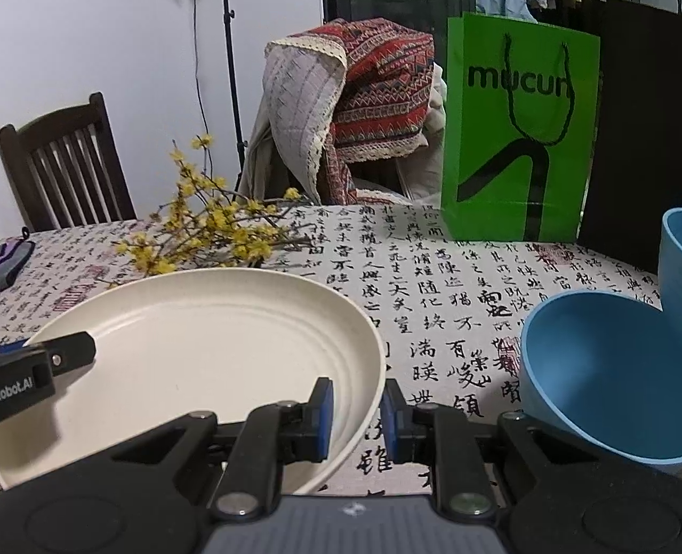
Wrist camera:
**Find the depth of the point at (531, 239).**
0.470 m

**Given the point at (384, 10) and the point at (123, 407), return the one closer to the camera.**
The point at (123, 407)

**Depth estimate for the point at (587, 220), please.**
0.443 m

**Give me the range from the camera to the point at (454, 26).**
0.388 m

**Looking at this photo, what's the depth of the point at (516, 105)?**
0.383 m

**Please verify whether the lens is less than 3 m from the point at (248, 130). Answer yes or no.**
Yes

